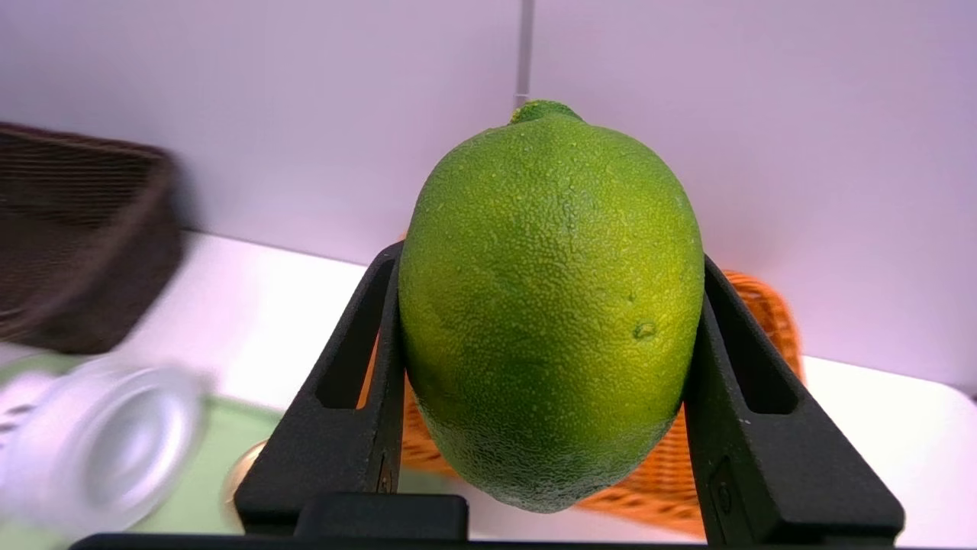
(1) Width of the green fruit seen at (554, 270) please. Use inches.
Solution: 2.4 in.
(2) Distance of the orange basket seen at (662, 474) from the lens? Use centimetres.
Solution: 35.7 cm.
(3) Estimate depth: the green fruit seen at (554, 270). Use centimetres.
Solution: 8.6 cm.
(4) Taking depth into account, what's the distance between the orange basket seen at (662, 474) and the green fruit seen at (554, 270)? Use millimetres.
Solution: 325 mm.
